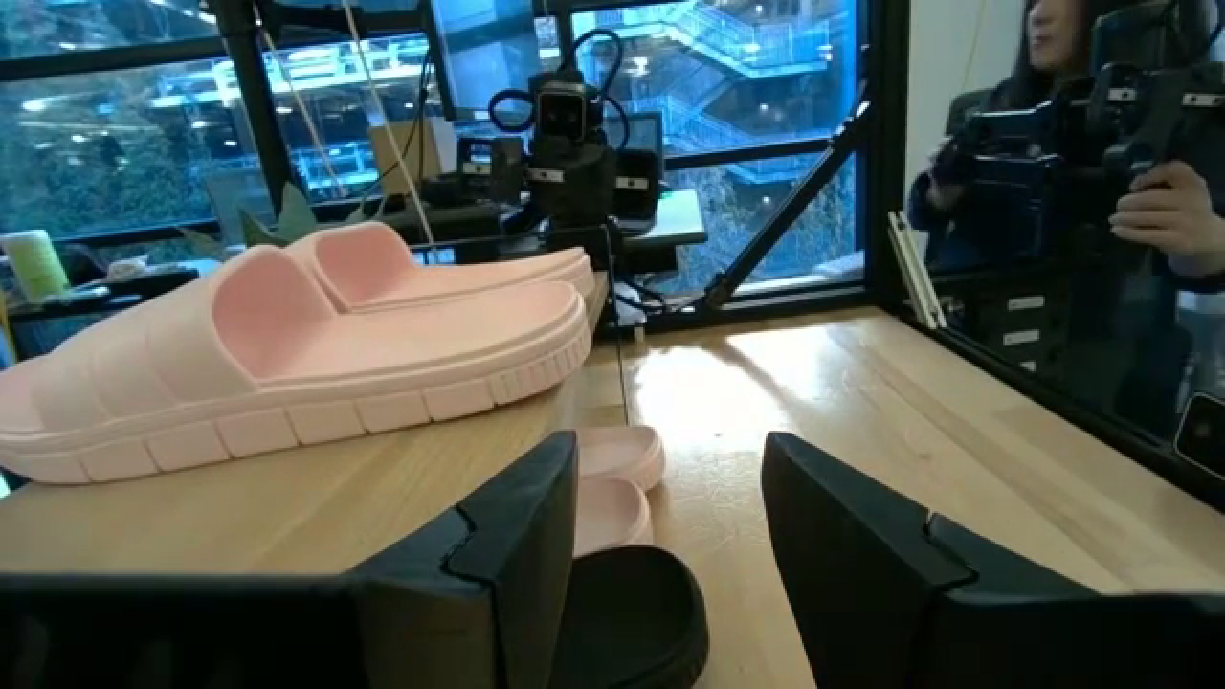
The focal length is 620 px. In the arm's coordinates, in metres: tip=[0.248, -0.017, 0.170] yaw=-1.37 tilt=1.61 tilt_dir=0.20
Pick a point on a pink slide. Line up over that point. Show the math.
Pink slide: at (226, 372)
Spot straight below the gripper: below the image
Error right in the image ≈ -0.149 m
Error up in the image ≈ 0.104 m
Image right, in the arm's axes = (cos(yaw), sin(yaw)) = (cos(-1.37), sin(-1.37)) = (0.199, -0.980)
Image up, in the arm's axes = (-sin(yaw), cos(yaw)) = (0.980, 0.199)
Move = error right × image right + error up × image up = -0.149 × (0.199, -0.980) + 0.104 × (0.980, 0.199) = (0.072, 0.167) m
New position = tip + move = (0.248, -0.017) + (0.072, 0.167) = (0.320, 0.150) m
Length of the move = √(0.072² + 0.167²) = 0.182 m
Lined up before moving (within 0.02 m)? 0.182 ≥ 0.02, so no
